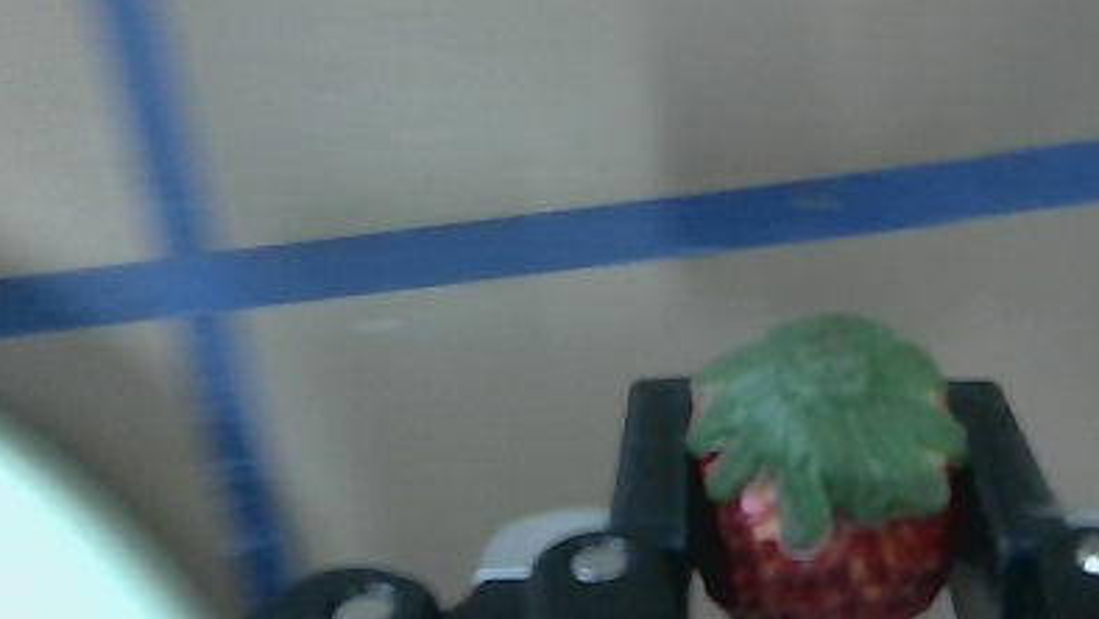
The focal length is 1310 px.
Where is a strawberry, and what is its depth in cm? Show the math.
Position in the image: (824, 441)
Edge pixels: (704, 482), (949, 482)
Span in pixels = 949 − 704 = 245 px
Physical span ≈ 2.5 cm
Distance from the camera = focal length × physical span ÷ span in pixels = 1310 × 2.5 ÷ 245 = 13.4 cm
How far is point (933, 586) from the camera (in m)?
0.131
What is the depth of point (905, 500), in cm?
12.8
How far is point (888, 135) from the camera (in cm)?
20.2
